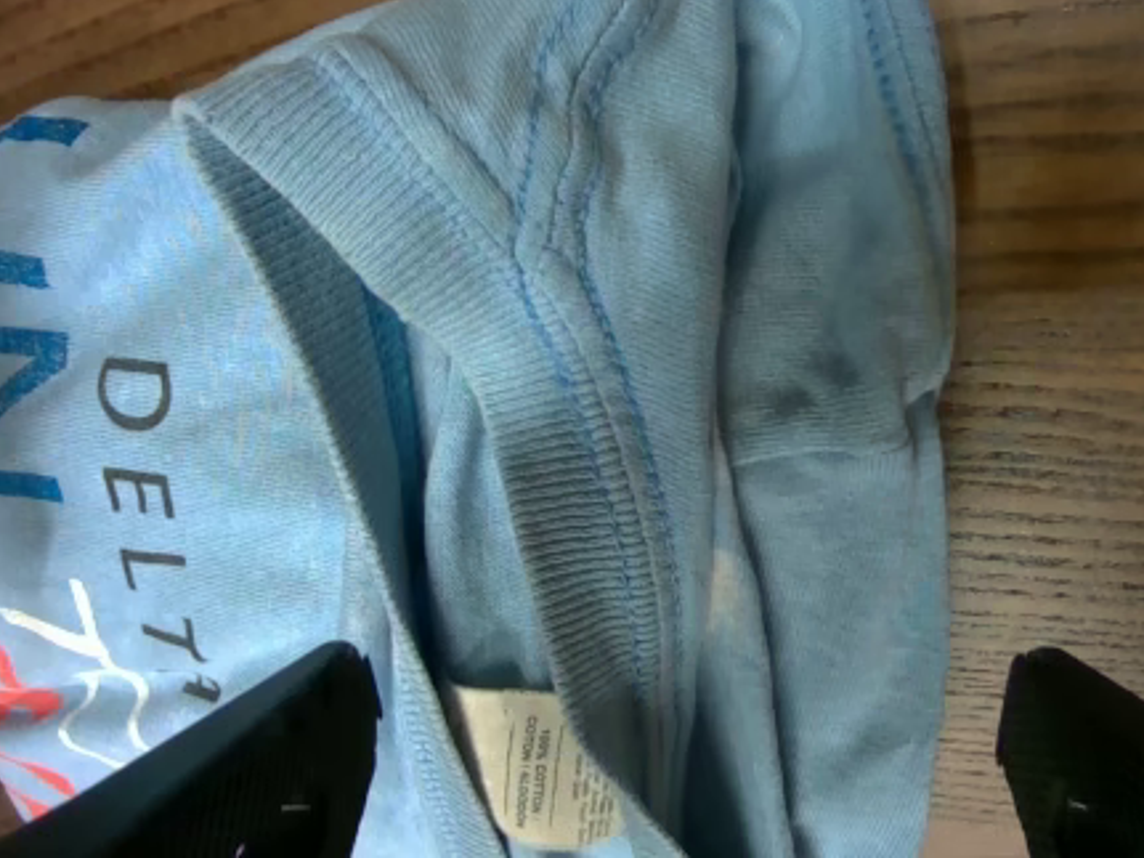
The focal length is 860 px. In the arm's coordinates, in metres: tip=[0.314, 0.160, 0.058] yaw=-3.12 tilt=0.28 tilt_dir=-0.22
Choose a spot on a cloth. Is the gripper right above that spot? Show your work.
Cloth: at (444, 235)
Where the gripper would land: (741, 561)
Offset right in the picture ≈ -0.032 m
Offset up in the picture ≈ 0.047 m
Picture right, in the arm's axes = (cos(yaw), sin(yaw)) = (cos(-3.12), sin(-3.12)) = (-1.000, -0.022)
Picture up, in the arm's axes = (-sin(yaw), cos(yaw)) = (0.022, -1.000)
Move = offset right · picture right + offset up · picture up = -0.032 · (-1.000, -0.022) + 0.047 · (0.022, -1.000) = (0.033, -0.046) m
Goal = tip + move = (0.314, 0.160) + (0.033, -0.046) = (0.347, 0.114) m
Length of the move = √(0.033² + (-0.046)²) = 0.057 m
Lined up (within 0.02 m)? 0.057 ≥ 0.02, so no
